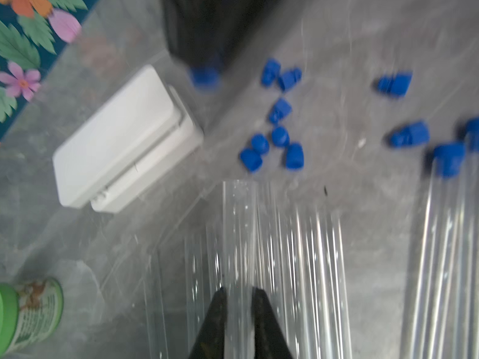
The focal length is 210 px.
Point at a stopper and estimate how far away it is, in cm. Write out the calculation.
Position in the image: (448, 157)
Edges: (449, 143), (449, 177)
Size in pixels = 177 - 143 = 34 px
Physical size ~ 2.2 cm
Depth = focal length * physical size / size in pixels = 210 * 2.2 / 34 = 13.6 cm
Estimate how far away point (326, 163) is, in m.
0.176
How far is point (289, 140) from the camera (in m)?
0.189
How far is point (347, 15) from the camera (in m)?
0.200
